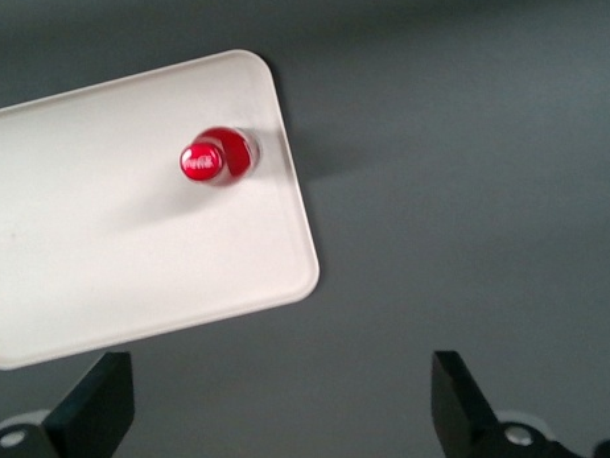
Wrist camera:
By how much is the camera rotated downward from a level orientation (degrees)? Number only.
80

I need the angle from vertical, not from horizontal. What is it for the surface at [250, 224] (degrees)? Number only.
89

